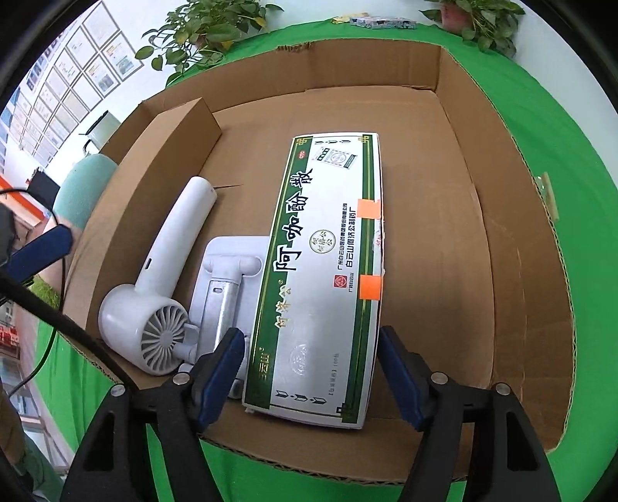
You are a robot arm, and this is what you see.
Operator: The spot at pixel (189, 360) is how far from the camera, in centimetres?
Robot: 14.7
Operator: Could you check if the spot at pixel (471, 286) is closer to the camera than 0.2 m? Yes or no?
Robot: Yes.
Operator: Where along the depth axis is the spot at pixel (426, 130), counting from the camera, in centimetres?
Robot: 18.6
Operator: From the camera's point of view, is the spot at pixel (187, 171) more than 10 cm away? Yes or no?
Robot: Yes.
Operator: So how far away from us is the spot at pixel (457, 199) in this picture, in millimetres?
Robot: 154
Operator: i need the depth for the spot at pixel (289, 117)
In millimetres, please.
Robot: 234
